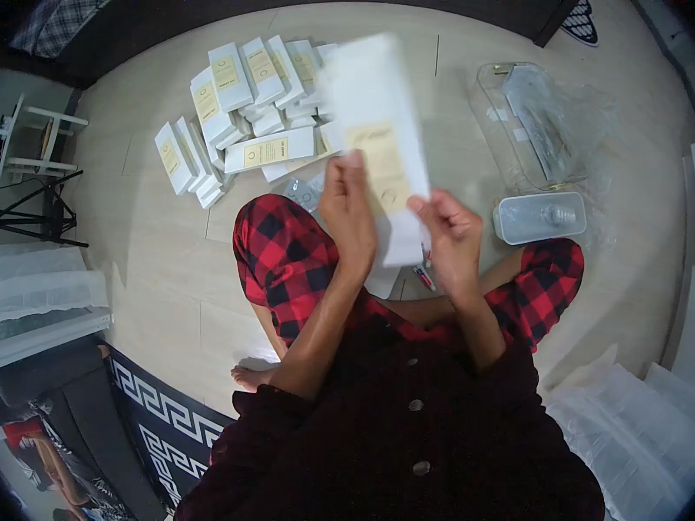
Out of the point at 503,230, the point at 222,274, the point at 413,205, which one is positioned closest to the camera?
the point at 413,205

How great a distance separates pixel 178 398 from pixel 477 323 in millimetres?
851

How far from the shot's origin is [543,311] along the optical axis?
0.342 metres

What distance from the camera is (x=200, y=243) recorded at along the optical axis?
0.568m

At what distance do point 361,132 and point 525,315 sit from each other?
353mm

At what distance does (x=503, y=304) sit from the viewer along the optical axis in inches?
14.56

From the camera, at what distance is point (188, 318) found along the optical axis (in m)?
0.594

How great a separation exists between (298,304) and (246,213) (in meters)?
0.189

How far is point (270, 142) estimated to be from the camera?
46.9 cm

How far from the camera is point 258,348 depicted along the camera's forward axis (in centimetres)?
57.3

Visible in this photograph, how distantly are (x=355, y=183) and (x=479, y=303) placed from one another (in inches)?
6.99

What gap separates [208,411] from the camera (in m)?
0.612

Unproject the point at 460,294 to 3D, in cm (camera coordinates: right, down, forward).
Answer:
(11.5, 3.4, 25.3)

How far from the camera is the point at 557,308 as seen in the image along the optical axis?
34.5 centimetres

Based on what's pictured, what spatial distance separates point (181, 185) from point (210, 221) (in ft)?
0.387

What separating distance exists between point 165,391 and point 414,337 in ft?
2.620

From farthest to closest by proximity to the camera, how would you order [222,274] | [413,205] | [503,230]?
1. [222,274]
2. [503,230]
3. [413,205]

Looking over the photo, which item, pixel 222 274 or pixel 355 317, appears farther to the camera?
pixel 222 274

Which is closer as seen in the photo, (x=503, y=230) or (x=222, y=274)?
(x=503, y=230)

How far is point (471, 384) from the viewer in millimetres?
267

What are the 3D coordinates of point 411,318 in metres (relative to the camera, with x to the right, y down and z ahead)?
(0.111, 0.101, 0.449)

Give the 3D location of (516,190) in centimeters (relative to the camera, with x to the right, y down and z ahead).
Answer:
(34.1, -14.4, 44.9)
